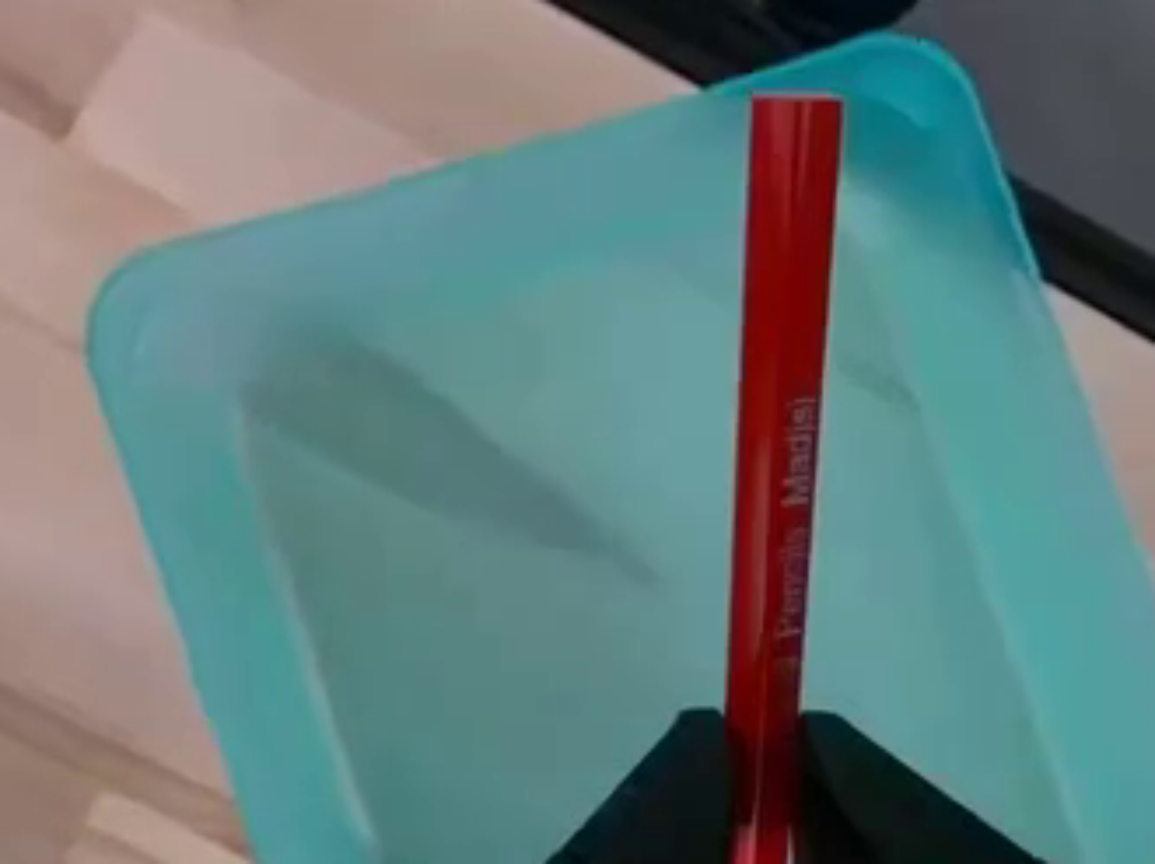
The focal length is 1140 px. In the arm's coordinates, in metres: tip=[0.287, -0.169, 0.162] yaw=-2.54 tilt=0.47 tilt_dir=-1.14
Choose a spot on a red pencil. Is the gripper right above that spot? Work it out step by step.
Red pencil: pixel (771, 459)
Where the gripper would land: (662, 727)
Error right in the picture ≈ -0.004 m
Error up in the picture ≈ 0.027 m
Picture right, in the arm's axes = (cos(yaw), sin(yaw)) = (cos(-2.54), sin(-2.54)) = (-0.824, -0.566)
Picture up, in the arm's axes = (-sin(yaw), cos(yaw)) = (0.566, -0.824)
Move = error right × picture right + error up × picture up = -0.004 × (-0.824, -0.566) + 0.027 × (0.566, -0.824) = (0.019, -0.020) m
New position = tip + move = (0.287, -0.169) + (0.019, -0.020) = (0.306, -0.189) m
Distance to move = √(0.019² + (-0.020)²) = 0.028 m
Lined up (within 0.02 m)? 0.028 ≥ 0.02, so no
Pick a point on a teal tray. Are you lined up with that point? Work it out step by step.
Teal tray: pixel (565, 533)
Where the gripper would land: (662, 727)
Error right in the picture ≈ -0.025 m
Error up in the picture ≈ 0.049 m
Picture right, in the arm's axes = (cos(yaw), sin(yaw)) = (cos(-2.54), sin(-2.54)) = (-0.824, -0.566)
Picture up, in the arm's axes = (-sin(yaw), cos(yaw)) = (0.566, -0.824)
Move = error right × picture right + error up × picture up = -0.025 × (-0.824, -0.566) + 0.049 × (0.566, -0.824) = (0.048, -0.026) m
New position = tip + move = (0.287, -0.169) + (0.048, -0.026) = (0.335, -0.195) m
Distance to move = √(0.048² + (-0.026)²) = 0.055 m
Lined up (within 0.02 m)? 0.055 ≥ 0.02, so no
